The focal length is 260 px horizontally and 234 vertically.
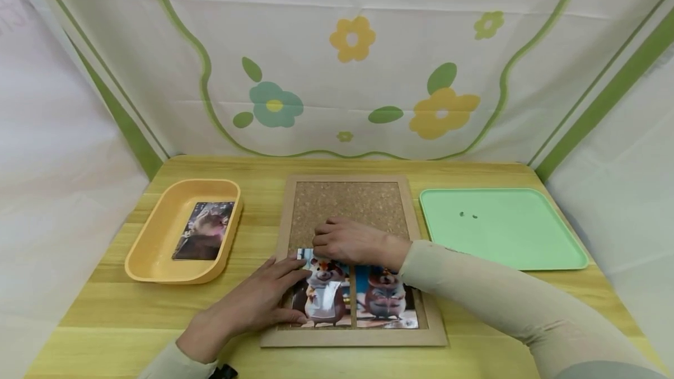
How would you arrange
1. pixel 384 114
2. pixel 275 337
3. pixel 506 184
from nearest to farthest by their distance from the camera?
1. pixel 275 337
2. pixel 384 114
3. pixel 506 184

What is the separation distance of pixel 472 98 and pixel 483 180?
9.37 inches

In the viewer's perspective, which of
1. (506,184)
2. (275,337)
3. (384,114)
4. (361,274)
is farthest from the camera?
(506,184)

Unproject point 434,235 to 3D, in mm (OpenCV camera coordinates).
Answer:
(214, 112, 568)

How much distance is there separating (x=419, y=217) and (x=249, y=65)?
507mm

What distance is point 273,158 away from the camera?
709 mm

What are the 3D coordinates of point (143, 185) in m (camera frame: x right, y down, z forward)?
(-0.471, -0.011, 0.634)

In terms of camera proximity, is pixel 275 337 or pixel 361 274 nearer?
pixel 275 337

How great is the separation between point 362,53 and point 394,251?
15.65 inches

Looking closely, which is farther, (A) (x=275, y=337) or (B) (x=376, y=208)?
(B) (x=376, y=208)

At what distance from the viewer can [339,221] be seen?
0.485 m

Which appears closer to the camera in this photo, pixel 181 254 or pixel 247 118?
pixel 181 254

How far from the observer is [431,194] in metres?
0.631

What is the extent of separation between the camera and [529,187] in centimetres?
65.5

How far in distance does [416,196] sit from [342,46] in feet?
1.285

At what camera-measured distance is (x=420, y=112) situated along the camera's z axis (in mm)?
581

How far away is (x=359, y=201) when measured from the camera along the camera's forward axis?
610 millimetres

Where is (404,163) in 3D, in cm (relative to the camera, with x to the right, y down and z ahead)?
(18.2, -7.6, 69.6)

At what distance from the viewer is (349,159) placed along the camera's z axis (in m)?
0.711

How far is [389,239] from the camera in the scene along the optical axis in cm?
42.8

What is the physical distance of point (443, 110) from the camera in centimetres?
58.0

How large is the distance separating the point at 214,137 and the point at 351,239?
0.483 m

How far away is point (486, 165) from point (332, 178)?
426 mm
